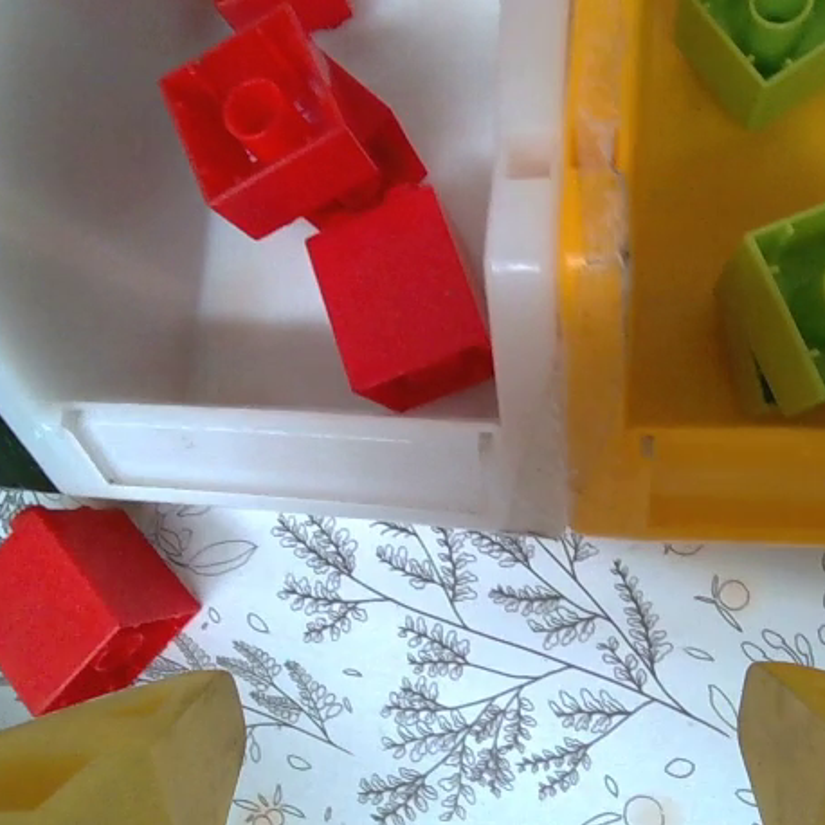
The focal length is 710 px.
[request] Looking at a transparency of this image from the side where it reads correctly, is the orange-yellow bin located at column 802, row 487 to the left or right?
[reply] right
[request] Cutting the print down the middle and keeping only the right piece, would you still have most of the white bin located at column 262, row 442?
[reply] no
